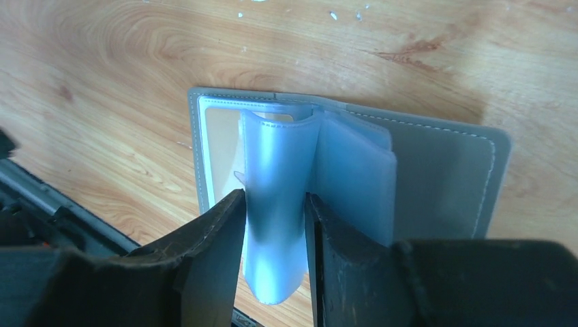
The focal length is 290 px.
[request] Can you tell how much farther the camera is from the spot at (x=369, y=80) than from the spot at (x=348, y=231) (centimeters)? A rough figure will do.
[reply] 3 centimetres
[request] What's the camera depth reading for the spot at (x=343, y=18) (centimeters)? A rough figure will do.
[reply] 12 centimetres
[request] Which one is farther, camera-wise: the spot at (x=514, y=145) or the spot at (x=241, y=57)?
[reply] The spot at (x=241, y=57)
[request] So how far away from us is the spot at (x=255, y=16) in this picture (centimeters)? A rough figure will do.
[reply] 14 centimetres
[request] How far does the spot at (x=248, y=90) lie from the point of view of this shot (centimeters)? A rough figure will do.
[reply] 16 centimetres
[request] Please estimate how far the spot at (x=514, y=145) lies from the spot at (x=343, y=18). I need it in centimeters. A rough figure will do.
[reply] 8 centimetres
